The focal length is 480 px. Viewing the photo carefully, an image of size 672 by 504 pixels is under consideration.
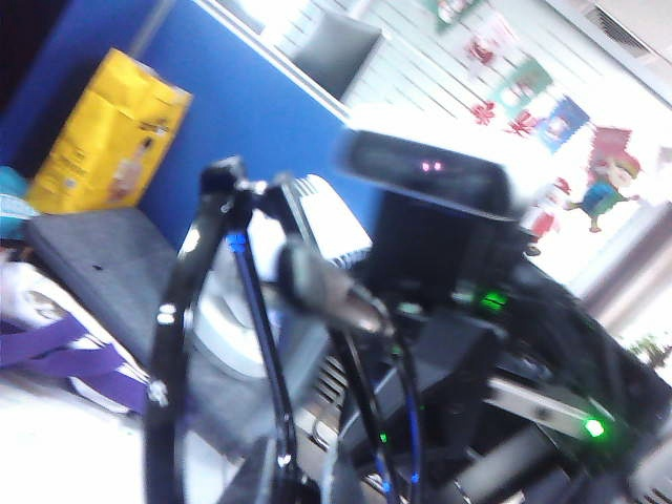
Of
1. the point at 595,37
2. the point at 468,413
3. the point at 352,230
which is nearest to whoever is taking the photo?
the point at 468,413

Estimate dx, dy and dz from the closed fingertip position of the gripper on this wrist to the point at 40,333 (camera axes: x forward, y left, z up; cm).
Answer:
(41.2, 31.3, -4.7)

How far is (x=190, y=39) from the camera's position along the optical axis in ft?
2.751

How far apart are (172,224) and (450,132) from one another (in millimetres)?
795

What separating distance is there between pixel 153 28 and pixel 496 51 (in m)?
1.725

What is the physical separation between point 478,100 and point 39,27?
1995 mm

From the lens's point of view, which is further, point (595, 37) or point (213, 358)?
point (595, 37)

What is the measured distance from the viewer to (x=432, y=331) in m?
0.184

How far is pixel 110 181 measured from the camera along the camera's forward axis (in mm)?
766

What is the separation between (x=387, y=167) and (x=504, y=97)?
2212 millimetres

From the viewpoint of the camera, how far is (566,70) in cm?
212.4

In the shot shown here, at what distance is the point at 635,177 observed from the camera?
2.148 m

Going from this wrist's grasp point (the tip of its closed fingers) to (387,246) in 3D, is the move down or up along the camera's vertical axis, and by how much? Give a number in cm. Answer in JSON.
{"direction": "up", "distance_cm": 4.1}

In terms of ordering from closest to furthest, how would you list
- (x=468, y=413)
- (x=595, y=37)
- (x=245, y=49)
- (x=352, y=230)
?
(x=468, y=413) < (x=352, y=230) < (x=245, y=49) < (x=595, y=37)

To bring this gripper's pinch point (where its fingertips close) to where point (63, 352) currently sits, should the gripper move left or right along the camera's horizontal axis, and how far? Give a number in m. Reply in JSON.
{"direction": "left", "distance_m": 0.299}

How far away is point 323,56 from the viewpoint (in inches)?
38.83

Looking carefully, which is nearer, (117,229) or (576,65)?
(117,229)

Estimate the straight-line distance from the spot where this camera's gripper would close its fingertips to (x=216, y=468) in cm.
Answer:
58.7

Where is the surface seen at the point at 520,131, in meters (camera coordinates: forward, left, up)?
(2.173, -0.795, 0.552)

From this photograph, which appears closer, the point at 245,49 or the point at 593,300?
the point at 245,49

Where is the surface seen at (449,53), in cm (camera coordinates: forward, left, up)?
(216.9, -47.5, 90.8)

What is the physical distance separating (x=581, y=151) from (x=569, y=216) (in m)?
0.294

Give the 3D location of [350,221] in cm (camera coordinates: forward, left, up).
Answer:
(71.3, -0.8, 4.9)

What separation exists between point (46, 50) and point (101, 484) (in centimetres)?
59.4

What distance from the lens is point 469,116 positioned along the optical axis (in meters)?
2.189

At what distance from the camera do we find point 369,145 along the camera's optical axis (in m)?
0.178

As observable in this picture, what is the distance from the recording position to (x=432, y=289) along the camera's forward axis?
204 millimetres
